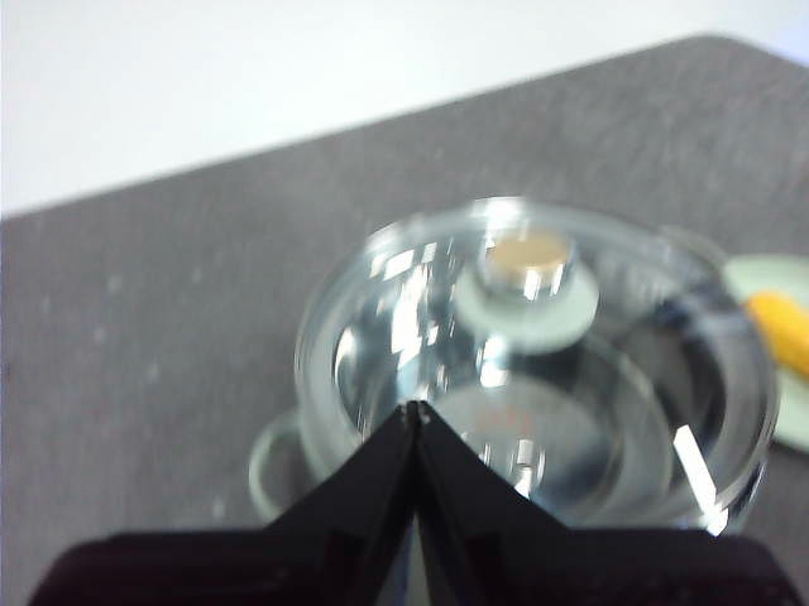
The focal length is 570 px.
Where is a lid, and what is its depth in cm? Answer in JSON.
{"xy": [633, 410], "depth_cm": 38.8}
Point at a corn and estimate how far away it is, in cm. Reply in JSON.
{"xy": [779, 316], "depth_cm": 44.3}
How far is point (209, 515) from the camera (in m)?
0.40
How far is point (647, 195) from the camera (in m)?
0.63
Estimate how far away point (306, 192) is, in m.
0.69
